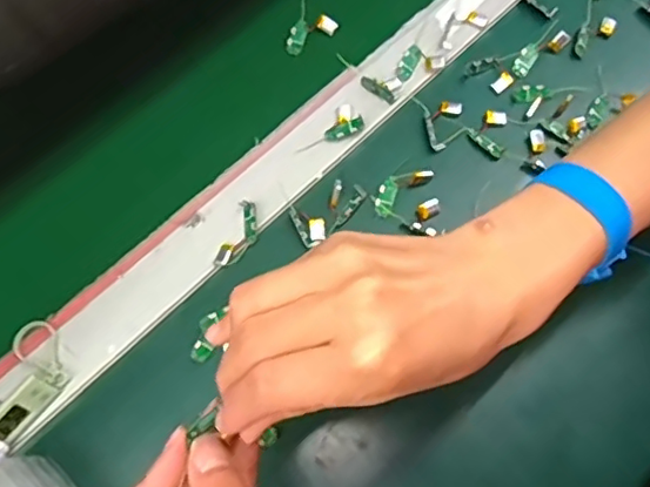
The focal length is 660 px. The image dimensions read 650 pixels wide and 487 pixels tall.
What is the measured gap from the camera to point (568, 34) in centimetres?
46.1

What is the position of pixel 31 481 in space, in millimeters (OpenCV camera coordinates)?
(-149, 122, 366)

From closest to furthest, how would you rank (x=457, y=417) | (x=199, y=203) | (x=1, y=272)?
1. (x=457, y=417)
2. (x=199, y=203)
3. (x=1, y=272)

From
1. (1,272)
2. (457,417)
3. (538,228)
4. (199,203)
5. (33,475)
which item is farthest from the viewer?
(1,272)

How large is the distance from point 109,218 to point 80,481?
0.640 m

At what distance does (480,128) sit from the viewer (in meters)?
0.451

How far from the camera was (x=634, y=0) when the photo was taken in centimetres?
47.2

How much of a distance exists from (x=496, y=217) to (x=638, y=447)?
21.9cm

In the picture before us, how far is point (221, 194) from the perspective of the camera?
453 mm

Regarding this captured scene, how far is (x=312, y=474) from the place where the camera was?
400 mm

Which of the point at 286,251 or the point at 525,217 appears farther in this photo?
the point at 286,251

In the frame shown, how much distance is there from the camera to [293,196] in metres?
0.446

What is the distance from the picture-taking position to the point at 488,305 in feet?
0.839

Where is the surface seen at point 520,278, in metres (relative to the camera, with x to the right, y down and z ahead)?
(0.081, 0.014, 0.267)

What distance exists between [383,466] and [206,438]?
0.159 meters

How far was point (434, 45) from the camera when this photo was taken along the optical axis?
0.473m

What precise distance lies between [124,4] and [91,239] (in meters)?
0.535

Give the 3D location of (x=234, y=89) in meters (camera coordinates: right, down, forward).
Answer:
(-0.138, -0.242, 1.044)

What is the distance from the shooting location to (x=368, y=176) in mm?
446

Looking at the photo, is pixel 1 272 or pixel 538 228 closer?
pixel 538 228

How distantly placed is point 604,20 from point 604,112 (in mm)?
75

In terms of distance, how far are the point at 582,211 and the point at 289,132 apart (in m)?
0.238
